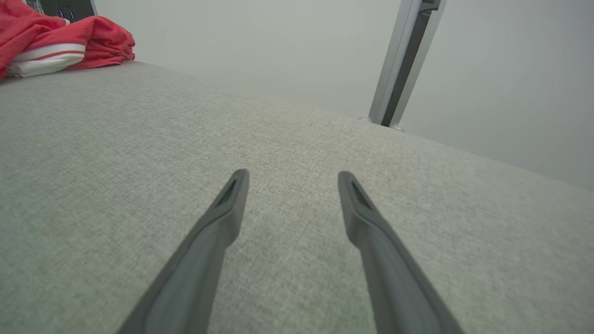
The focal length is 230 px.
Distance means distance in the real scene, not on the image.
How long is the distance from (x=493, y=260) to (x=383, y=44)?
45.1 cm

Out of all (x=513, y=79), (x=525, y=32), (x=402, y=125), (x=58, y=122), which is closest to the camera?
(x=58, y=122)

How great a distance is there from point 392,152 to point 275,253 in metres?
0.137

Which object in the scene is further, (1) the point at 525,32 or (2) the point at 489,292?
(1) the point at 525,32

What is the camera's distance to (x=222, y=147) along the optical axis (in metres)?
0.170

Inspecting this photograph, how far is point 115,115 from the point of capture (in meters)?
0.197

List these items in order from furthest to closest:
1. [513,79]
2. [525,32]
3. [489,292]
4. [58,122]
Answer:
[513,79] > [525,32] > [58,122] > [489,292]

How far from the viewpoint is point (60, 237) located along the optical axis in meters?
0.100

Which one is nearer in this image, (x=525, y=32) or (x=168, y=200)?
(x=168, y=200)

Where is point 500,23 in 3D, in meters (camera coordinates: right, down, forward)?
(0.341, -0.234, 0.359)

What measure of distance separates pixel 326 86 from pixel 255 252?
0.501 meters

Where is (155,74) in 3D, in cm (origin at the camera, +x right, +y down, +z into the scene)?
(-19.8, -12.6, 31.7)

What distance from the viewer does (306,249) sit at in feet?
0.351

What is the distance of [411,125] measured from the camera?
511 millimetres

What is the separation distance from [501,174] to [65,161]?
33.1 cm

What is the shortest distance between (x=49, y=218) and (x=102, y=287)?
0.184 ft

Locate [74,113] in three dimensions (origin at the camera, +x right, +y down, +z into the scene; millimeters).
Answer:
(-197, -45, 195)

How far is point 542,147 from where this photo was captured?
41.0 cm

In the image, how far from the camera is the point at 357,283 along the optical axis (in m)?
0.096

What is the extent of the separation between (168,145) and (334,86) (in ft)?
1.455

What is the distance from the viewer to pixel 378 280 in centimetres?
6.5

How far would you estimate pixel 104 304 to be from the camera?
81 millimetres

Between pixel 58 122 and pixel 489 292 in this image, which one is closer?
pixel 489 292
